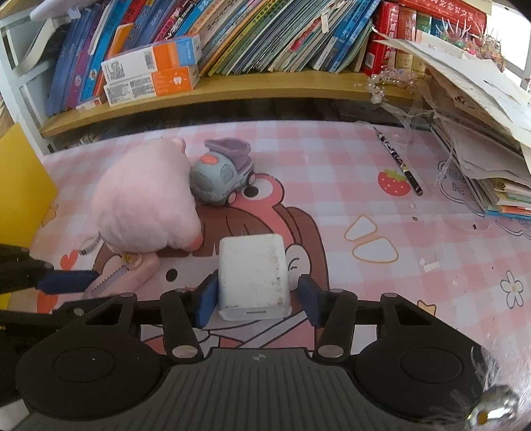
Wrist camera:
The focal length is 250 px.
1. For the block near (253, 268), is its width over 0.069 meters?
no
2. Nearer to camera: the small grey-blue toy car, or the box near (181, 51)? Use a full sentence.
Of the box near (181, 51) and the small grey-blue toy car, the one nearer the lens is the small grey-blue toy car.
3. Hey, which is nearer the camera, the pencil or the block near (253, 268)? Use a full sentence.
Of the pencil and the block near (253, 268), the one in front from the camera's view is the block.
